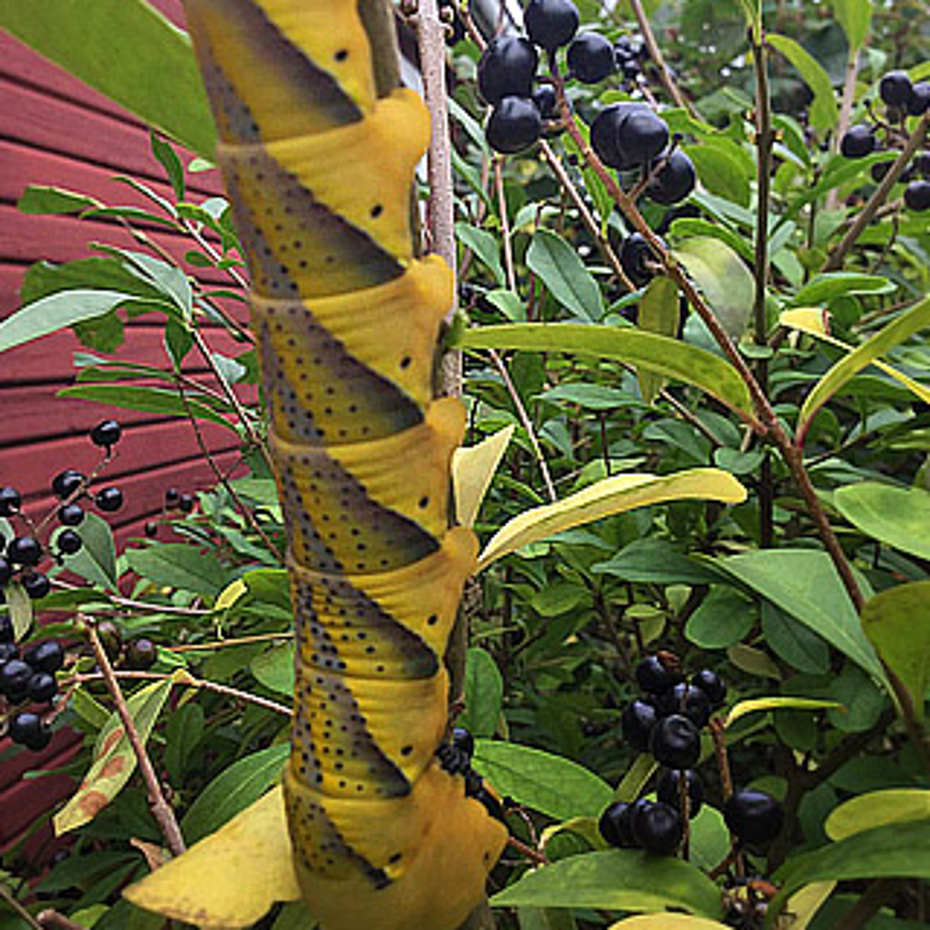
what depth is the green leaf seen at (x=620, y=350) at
18.5 cm
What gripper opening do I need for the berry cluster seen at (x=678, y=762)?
3.0 cm
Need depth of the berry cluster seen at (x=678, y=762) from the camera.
19.4 cm
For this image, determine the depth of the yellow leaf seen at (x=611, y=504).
18.1 cm
